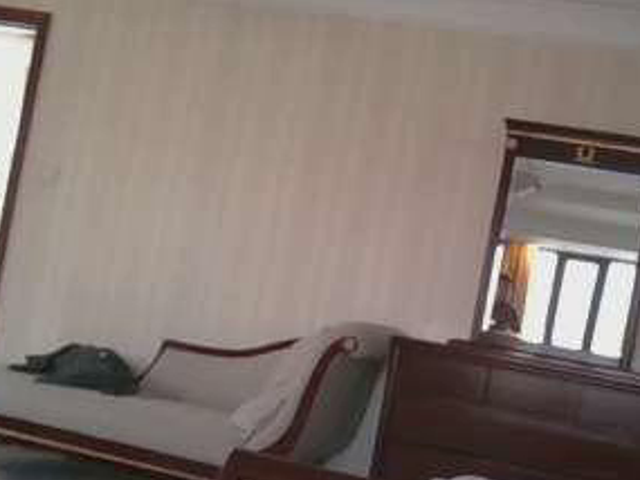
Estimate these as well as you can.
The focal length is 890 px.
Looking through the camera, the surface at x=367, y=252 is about 154.9 inches away.
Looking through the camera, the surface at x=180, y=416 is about 137.5 inches away.
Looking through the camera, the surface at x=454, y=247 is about 150.1 inches away.
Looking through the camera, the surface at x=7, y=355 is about 174.3 inches away.
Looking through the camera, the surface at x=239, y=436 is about 132.7 inches away.
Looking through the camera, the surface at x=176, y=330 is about 164.4 inches away.
